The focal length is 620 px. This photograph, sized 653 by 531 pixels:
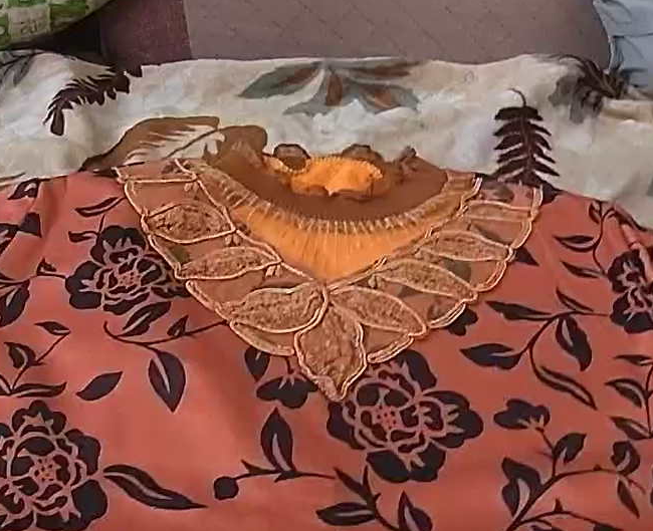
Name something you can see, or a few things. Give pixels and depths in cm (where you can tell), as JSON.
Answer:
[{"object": "cream leaf-print blanket", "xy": [599, 120], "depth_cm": 53.2}, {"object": "orange blouse", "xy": [247, 472], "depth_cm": 25.1}, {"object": "lace neckline", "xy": [328, 261]}]

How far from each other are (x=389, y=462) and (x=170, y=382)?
0.361 ft

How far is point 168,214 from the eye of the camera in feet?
1.240

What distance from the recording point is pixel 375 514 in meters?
0.241

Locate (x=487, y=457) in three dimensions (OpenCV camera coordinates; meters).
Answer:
(0.076, 0.086, 0.268)

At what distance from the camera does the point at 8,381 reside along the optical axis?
0.926 ft

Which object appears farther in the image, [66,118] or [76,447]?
[66,118]

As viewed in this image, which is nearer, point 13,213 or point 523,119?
point 13,213

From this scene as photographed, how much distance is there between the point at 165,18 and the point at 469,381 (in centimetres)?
49.0

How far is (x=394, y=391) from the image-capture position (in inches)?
11.66

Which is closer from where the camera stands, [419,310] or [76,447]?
[76,447]

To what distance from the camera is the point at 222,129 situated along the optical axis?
1.635 feet

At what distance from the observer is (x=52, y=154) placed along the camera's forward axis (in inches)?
17.57

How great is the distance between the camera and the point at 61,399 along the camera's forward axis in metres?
0.282

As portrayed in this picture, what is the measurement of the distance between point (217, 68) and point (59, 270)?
291 mm

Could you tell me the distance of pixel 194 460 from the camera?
0.846 ft

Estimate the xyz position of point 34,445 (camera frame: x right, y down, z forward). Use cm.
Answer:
(-13.7, 8.3, 25.7)

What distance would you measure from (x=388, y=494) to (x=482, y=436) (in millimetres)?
58
